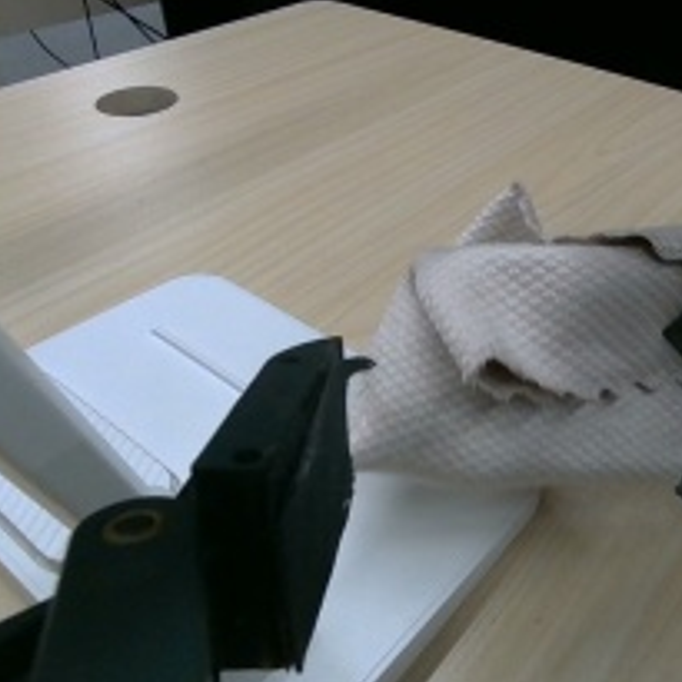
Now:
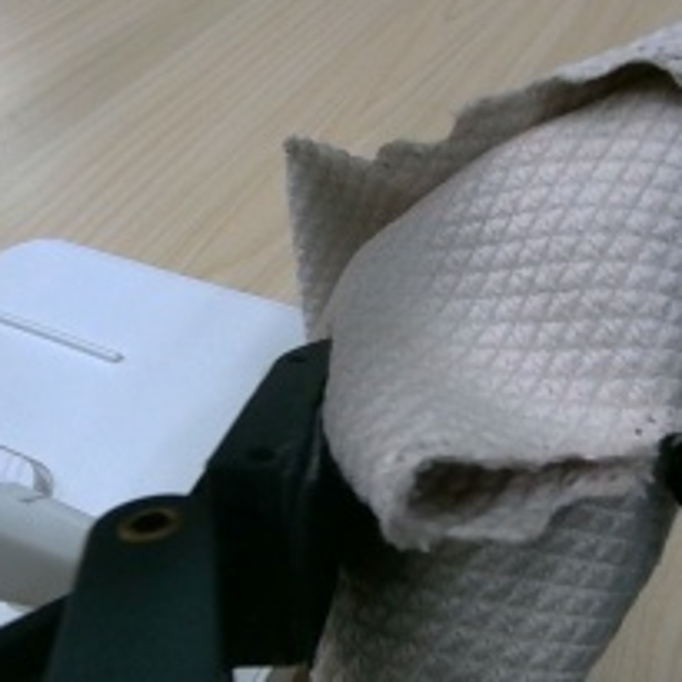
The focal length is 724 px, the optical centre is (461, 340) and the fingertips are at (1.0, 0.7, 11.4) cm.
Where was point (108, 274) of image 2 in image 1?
[260, 318]
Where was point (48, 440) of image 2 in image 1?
[182, 453]
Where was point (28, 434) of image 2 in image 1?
[168, 445]
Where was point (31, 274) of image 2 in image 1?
[195, 303]
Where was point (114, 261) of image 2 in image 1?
[266, 307]
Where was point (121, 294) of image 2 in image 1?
[269, 339]
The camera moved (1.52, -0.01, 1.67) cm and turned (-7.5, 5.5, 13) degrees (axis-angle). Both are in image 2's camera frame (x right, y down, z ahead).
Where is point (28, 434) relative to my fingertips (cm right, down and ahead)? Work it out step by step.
Same point in image 1: (168, 445)
Lens distortion: small
With the camera's turn undone = (168, 445) rotated by (7.5, -5.5, -13) degrees = (112, 425)
Shift in x = 112 − 28 = 84 px
Pixels from centre = 112 − 461 = -349 px
Depth = (focal length × move right − pixels from centre × move ahead) ÷ shift = (724 × 1.52 − (-349) × 1.67) ÷ 84 = (1100.48 − (-582.83)) ÷ 84 = 1683.31 ÷ 84 = 20.0 cm
Right of the camera = (x − centre x) × depth ÷ focal length = (28 − 461) × 20.0 ÷ 724 = -12.0 cm
Down from the camera = (y − centre y) × depth ÷ focal length = (434 − 340) × 20.0 ÷ 724 = 2.6 cm
From the fingertips = (right, down, depth) − fingertips = (-12.0, 2.6, 20.0) − (1.0, 0.7, 11.4) = (-13.0, 1.9, 8.6) cm
Between the fingers? no
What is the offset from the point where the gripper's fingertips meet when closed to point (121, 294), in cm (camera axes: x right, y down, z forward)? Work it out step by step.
Same point in image 1: (269, 339)
Lens distortion: small
With the camera's turn undone = (269, 339) rotated by (7.5, -5.5, -13) degrees = (186, 296)
Shift in x = 186 − 121 = 65 px
Pixels from centre = 186 − 461 = -275 px
Depth = (focal length × move right − pixels from centre × move ahead) ÷ shift = (724 × 1.52 − (-275) × 1.67) ÷ 65 = (1100.48 − (-459.25)) ÷ 65 = 1559.73 ÷ 65 = 24.0 cm
Right of the camera = (x − centre x) × depth ÷ focal length = (121 − 461) × 24.0 ÷ 724 = -11.3 cm
Down from the camera = (y − centre y) × depth ÷ focal length = (294 − 340) × 24.0 ÷ 724 = -1.5 cm
From the fingertips = (right, down, depth) − fingertips = (-11.3, -1.5, 24.0) − (1.0, 0.7, 11.4) = (-12.3, -2.2, 12.6) cm
Between the fingers? no
